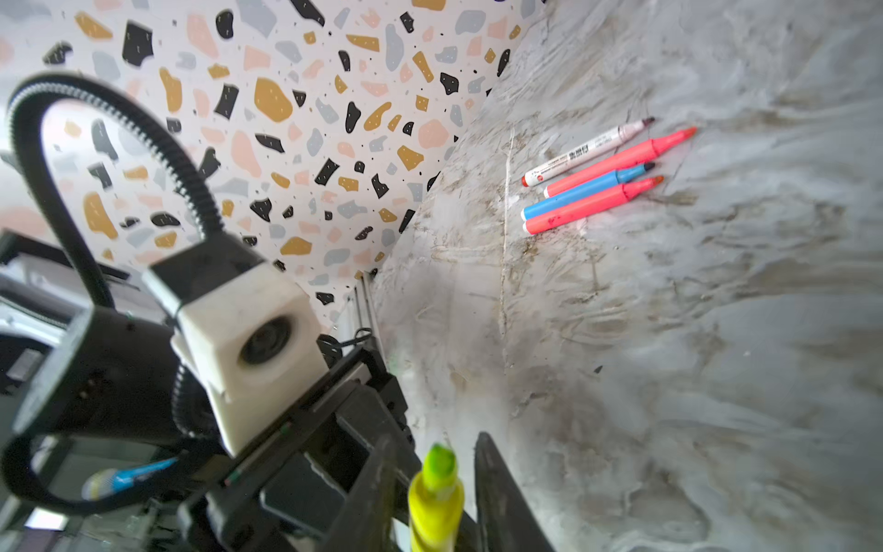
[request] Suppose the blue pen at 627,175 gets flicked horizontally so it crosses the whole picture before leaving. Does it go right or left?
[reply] left
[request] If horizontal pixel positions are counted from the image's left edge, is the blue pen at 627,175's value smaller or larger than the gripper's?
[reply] larger
